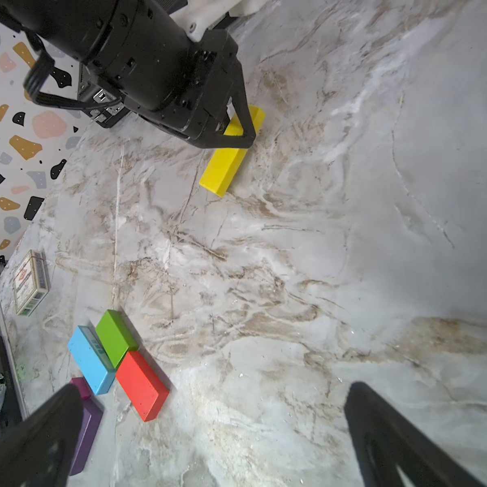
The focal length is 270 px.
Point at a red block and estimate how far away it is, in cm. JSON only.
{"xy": [144, 388], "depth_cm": 26.7}
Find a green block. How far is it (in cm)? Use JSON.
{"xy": [117, 339], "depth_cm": 30.7}
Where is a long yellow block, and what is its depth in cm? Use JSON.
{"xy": [227, 158], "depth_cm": 28.0}
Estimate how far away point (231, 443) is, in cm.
22.3
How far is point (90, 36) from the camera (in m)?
0.15
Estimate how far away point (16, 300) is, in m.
0.45
